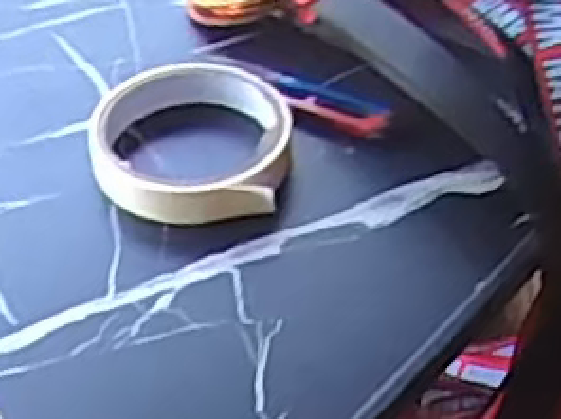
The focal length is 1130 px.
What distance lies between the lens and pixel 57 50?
57.2 cm

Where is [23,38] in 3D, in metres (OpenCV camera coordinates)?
(-0.131, -0.087, 0.579)

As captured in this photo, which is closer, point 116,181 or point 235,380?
point 235,380

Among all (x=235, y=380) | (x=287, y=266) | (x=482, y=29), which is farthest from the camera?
(x=482, y=29)

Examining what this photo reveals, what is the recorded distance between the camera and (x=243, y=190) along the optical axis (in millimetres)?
472

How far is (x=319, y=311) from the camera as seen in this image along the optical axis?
1.470ft

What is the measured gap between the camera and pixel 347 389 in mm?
416

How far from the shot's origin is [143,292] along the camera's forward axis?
451 mm

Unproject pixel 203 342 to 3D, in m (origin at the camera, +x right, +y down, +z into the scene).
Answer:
(-0.029, 0.051, 0.432)

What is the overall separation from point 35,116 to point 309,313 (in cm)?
17.7

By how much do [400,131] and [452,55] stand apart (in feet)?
0.140

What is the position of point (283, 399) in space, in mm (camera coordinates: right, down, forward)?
(1, 69, 412)

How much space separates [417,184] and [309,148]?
52 mm

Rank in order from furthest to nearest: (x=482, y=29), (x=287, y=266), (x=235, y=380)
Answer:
(x=482, y=29) → (x=287, y=266) → (x=235, y=380)

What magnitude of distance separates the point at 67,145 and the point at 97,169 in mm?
37

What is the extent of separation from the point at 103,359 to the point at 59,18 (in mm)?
234

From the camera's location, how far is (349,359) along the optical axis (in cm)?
42.9

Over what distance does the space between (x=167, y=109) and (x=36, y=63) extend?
0.082m

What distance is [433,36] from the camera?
527 mm

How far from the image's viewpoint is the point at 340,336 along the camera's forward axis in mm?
440

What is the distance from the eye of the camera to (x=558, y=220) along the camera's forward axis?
1.548 feet

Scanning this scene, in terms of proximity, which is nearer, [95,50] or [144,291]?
[144,291]

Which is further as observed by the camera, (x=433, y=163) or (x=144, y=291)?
(x=433, y=163)
